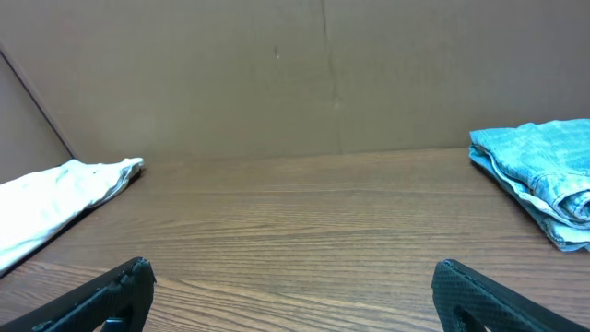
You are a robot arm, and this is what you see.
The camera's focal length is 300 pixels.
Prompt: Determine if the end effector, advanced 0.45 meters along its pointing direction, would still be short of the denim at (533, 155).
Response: no

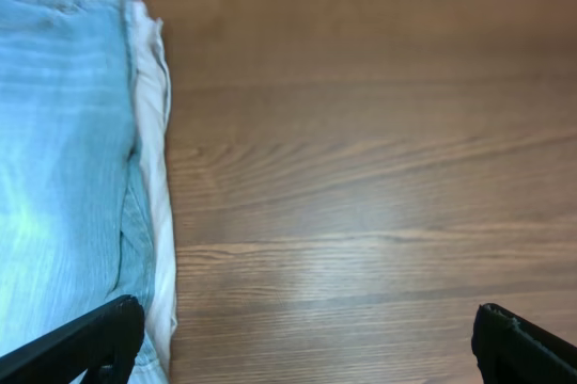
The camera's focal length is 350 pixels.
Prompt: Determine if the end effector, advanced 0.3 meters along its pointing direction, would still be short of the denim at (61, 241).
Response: no

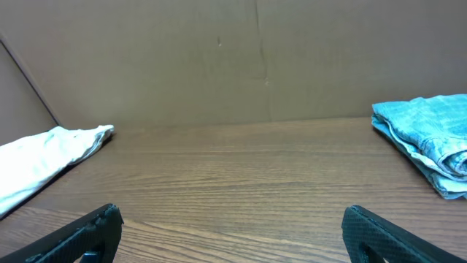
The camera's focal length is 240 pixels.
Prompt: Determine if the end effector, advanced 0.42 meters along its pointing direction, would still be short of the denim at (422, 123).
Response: no

